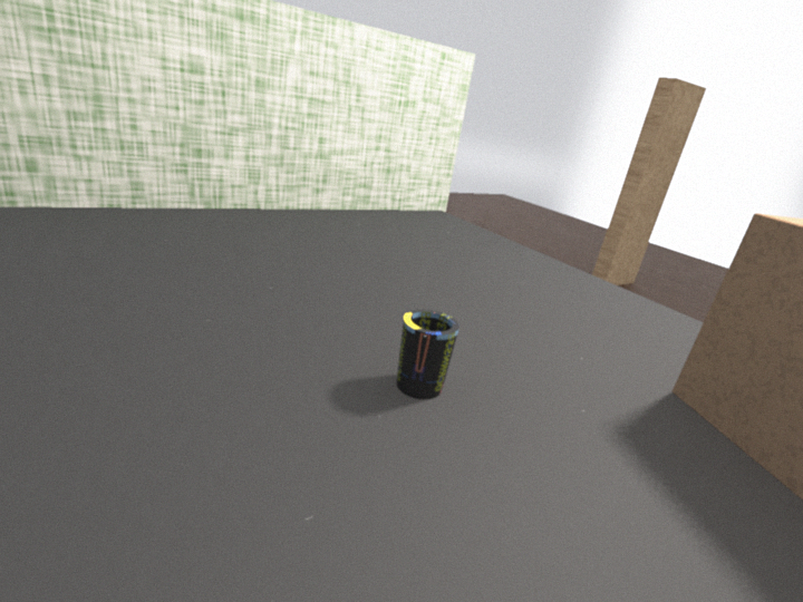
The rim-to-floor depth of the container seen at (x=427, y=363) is 3.9 centimeters.
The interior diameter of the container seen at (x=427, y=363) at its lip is 2.7 centimeters.
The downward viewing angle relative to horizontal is 23 degrees.
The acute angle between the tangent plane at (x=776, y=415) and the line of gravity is 0 degrees.
